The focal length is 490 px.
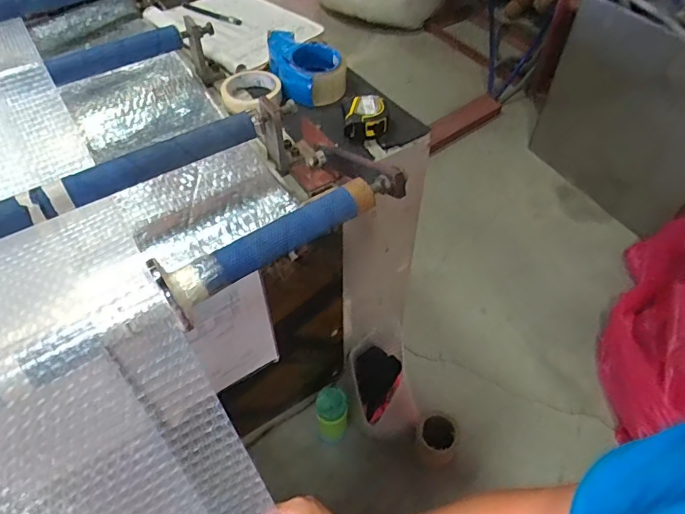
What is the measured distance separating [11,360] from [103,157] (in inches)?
14.64

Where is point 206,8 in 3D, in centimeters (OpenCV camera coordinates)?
(-27.1, -49.3, 96.5)

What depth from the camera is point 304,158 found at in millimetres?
684

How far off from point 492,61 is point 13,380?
2.282 metres

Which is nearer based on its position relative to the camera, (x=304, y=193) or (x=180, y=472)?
(x=180, y=472)

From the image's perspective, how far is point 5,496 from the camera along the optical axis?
0.402m

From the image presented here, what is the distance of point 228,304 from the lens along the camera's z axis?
69.0 centimetres

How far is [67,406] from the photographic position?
0.414 meters

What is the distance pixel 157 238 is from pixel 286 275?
0.196 meters

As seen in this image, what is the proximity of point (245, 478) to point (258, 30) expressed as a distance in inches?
31.11

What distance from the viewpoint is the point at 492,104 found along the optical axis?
182.9 centimetres

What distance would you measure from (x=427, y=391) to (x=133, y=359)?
103.6cm

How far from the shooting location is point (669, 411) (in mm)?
1152

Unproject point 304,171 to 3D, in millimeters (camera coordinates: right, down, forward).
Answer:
(-53, -118, 668)

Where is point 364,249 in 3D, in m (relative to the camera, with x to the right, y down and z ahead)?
(0.040, -0.013, 0.873)

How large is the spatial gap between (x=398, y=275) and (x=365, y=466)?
61.8 centimetres

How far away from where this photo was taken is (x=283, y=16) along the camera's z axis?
3.075 feet

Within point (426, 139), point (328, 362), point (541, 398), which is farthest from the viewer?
point (541, 398)

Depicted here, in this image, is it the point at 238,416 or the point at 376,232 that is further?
the point at 238,416

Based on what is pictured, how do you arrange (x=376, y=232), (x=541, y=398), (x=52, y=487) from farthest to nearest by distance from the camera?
(x=541, y=398) → (x=376, y=232) → (x=52, y=487)

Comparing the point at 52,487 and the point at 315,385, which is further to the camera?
the point at 315,385

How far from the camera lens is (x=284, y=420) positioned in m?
1.146

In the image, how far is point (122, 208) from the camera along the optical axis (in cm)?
61.8
